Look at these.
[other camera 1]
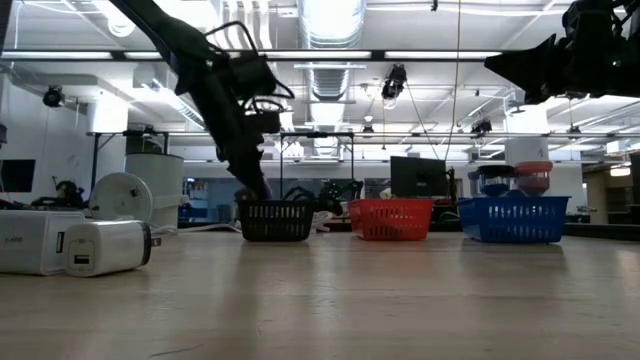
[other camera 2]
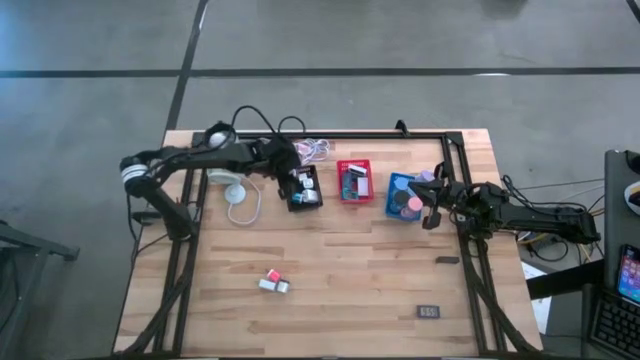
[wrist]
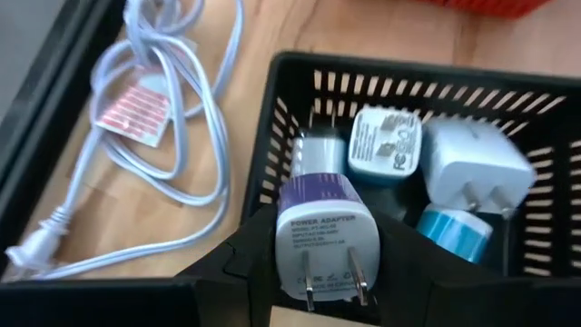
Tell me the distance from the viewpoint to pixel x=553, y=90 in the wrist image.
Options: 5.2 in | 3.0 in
5.2 in
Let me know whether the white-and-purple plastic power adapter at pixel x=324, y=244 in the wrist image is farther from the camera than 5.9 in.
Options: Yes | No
No
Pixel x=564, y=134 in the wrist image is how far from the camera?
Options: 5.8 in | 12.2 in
5.8 in
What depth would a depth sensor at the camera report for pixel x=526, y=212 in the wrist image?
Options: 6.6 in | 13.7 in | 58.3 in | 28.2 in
6.6 in
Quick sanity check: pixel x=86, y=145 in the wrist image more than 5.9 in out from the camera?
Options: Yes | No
Yes
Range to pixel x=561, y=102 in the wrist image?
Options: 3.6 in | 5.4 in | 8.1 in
5.4 in
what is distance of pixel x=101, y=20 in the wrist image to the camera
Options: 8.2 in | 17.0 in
8.2 in
